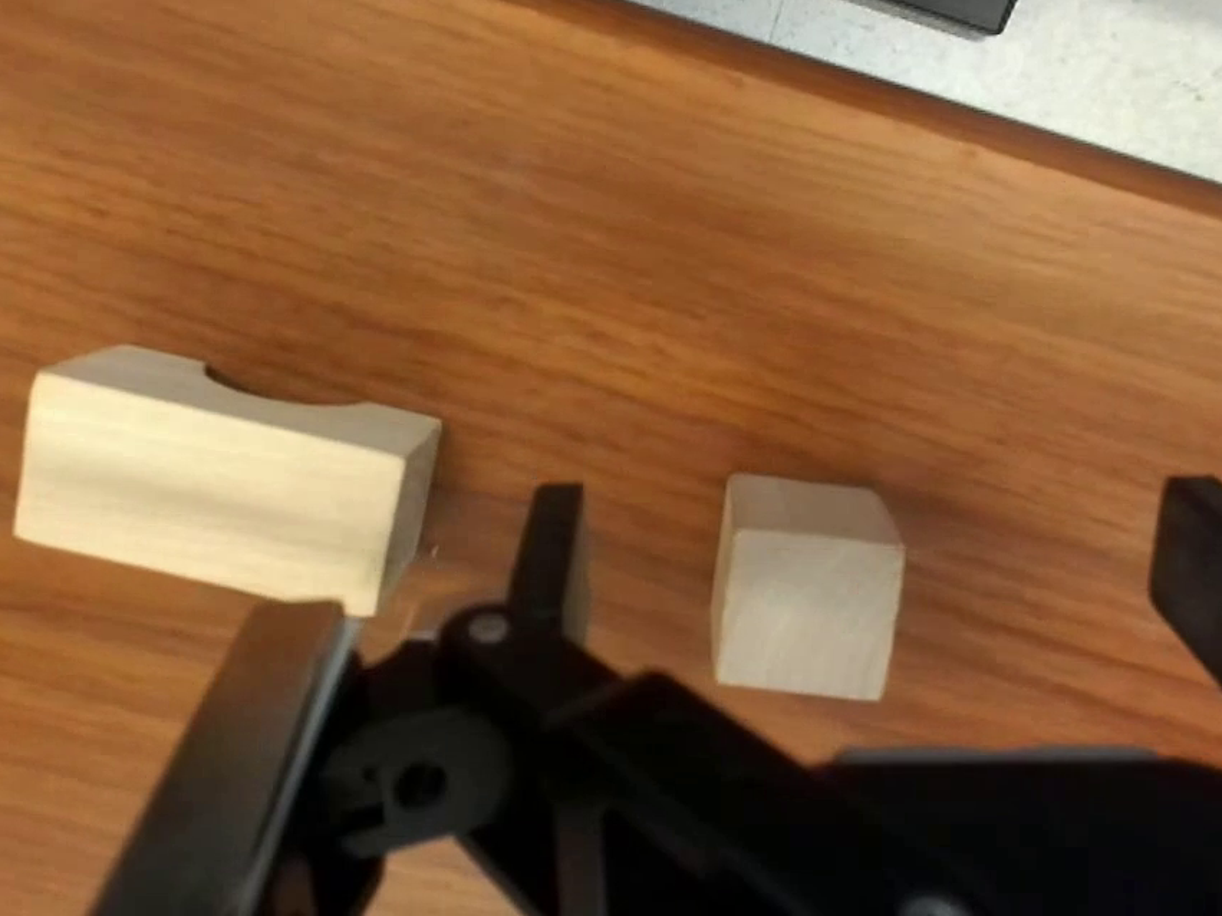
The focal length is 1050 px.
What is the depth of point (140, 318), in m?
0.199
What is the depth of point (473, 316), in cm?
19.8
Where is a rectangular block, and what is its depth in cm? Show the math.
Pixel: (203, 484)
Edges: (198, 580), (242, 392)
Size in the image = √((242 − 198)² + (580 − 392)²) = 193 px
Real size ≈ 3.4 cm
Distance = focal length × real size / size in the image = 1050 × 3.4 / 193 = 18.5 cm
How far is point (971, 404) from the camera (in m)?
0.200
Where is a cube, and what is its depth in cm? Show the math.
Pixel: (804, 608)
Edges: (795, 694), (820, 483)
Size in the image = √((820 − 795)² + (694 − 483)²) = 212 px
Real size ≈ 3.9 cm
Distance = focal length × real size / size in the image = 1050 × 3.9 / 212 = 19.3 cm
